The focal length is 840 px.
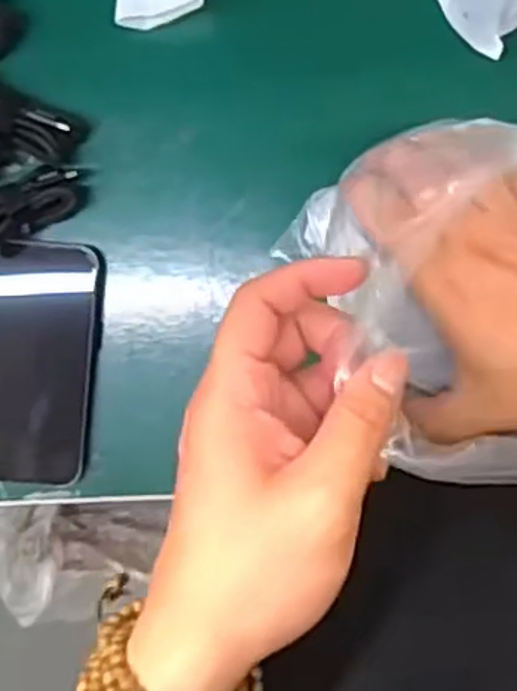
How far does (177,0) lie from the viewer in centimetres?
47.7

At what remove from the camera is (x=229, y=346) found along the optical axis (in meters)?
0.277

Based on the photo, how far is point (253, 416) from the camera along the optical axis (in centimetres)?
27.3

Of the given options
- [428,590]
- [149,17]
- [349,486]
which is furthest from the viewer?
[149,17]

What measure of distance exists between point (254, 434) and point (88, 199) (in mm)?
316

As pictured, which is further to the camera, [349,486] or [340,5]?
[340,5]

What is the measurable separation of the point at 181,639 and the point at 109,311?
0.299 m

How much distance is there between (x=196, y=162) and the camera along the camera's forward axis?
525mm

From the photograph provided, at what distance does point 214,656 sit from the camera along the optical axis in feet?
0.883

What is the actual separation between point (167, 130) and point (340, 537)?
0.336 m

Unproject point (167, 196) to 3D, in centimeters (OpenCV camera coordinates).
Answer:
(-5.8, -9.4, 52.7)

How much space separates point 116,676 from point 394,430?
0.117 metres

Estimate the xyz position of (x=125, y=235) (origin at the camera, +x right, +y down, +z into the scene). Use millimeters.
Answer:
(-85, -71, 539)

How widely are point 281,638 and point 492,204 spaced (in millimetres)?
187

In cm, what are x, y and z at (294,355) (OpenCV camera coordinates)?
(1.3, 0.3, 30.7)

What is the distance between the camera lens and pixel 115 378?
21.58 inches

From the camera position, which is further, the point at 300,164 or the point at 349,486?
the point at 300,164

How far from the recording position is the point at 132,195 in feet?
1.749

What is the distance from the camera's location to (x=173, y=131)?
1.727ft

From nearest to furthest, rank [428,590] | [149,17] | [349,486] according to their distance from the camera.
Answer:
[349,486] → [428,590] → [149,17]

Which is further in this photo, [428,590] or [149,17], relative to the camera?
[149,17]

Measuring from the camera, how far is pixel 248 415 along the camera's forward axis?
27.2cm
